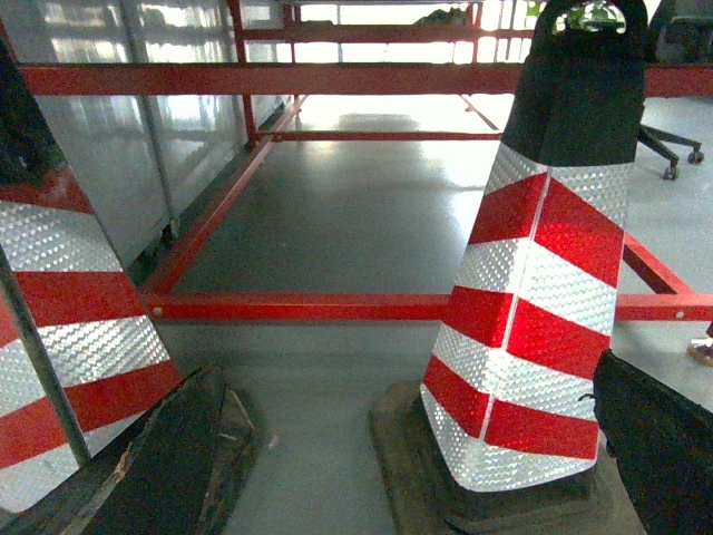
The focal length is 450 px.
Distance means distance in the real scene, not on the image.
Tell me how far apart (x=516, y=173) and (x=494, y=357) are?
0.675 feet

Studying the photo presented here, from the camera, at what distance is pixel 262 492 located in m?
0.692

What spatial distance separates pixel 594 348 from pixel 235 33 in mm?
1908

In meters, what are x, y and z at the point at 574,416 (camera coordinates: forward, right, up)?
(0.563, 0.260, -0.174)

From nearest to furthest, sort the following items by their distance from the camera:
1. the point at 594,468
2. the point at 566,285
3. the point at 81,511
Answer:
the point at 81,511, the point at 566,285, the point at 594,468

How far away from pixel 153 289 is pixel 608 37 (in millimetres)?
887

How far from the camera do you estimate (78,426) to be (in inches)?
16.53

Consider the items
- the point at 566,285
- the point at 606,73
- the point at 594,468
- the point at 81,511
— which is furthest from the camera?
the point at 594,468

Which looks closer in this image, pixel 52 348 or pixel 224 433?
pixel 52 348

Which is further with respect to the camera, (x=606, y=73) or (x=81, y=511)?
(x=606, y=73)

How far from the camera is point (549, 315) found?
493 millimetres

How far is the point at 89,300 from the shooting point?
1.615ft

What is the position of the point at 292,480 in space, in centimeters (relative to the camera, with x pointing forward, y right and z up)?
(70.8, -11.8, -32.1)

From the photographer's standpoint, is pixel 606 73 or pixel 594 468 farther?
pixel 594 468

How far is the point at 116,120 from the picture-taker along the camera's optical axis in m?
1.040

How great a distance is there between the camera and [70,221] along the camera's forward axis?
470 mm

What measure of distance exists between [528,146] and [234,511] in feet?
2.085

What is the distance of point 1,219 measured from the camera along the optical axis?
1.326ft

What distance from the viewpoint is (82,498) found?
62 millimetres

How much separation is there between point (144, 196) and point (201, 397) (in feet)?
4.050

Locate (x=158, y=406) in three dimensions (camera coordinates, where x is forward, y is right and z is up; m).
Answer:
(0.078, -0.036, -0.022)

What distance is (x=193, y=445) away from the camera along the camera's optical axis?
3.43 inches

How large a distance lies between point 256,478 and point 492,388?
41.6 cm
